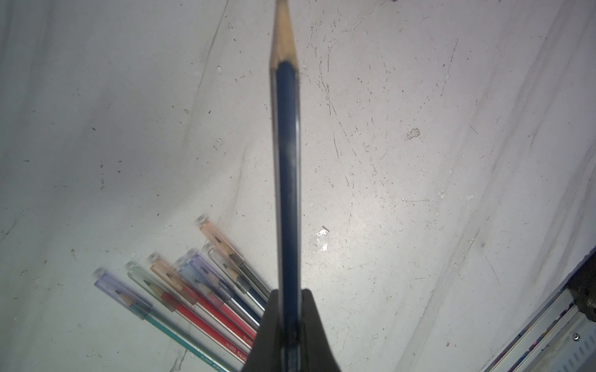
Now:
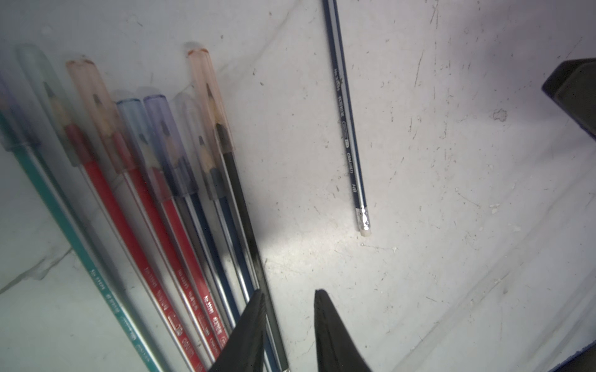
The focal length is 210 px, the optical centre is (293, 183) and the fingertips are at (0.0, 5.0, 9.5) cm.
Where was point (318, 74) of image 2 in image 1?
[272, 191]
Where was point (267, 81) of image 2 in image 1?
[245, 212]
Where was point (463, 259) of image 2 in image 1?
[433, 240]
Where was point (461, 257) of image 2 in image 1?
[430, 240]
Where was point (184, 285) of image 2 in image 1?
[249, 342]
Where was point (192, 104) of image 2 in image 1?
[212, 248]
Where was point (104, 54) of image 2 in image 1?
[161, 249]
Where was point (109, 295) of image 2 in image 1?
[214, 365]
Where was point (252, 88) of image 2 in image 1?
[239, 221]
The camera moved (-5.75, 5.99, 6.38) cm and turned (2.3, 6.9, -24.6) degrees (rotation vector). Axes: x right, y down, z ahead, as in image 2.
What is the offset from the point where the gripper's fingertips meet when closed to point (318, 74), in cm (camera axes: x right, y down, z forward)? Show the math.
Same point in image 1: (272, 191)
Lens distortion: small
Corrected for the turn = (272, 191) rotated by (-2.3, -6.9, 24.6) degrees = (243, 184)
Shift in y = 184 - 74 = 110 px
Pixels from centre = 184 - 183 = 1 px
Depth = (focal length * move down - pixels from centre * move ahead) / shift = (210 * 5.99 - 1 * 6.38) / 110 = (1257.9 - 6.38) / 110 = 1251.52 / 110 = 11.4 cm
Right of the camera: about 1.4 cm
Down from the camera: about -5.5 cm
From the fingertips = (right, down, depth) - fingertips = (1.4, -5.5, 11.4) - (0.0, 5.0, 9.5) = (1.4, -10.5, 1.9) cm
Between the fingers? no
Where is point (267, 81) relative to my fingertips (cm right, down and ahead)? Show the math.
Same point in image 1: (245, 212)
Lens distortion: small
Corrected for the turn = (245, 212) rotated by (-2.3, -6.9, 24.6) degrees = (208, 193)
Shift in y = 193 - 81 = 112 px
Pixels from centre = 193 - 183 = 10 px
Depth = (focal length * move down - pixels from centre * move ahead) / shift = (210 * 5.99 - 10 * 6.38) / 112 = (1257.9 - 63.8) / 112 = 1194.1 / 112 = 10.7 cm
Right of the camera: about -1.3 cm
Down from the camera: about -4.9 cm
From the fingertips = (right, down, depth) - fingertips = (-1.3, -4.9, 10.7) - (0.0, 5.0, 9.5) = (-1.3, -9.9, 1.2) cm
Between the fingers? no
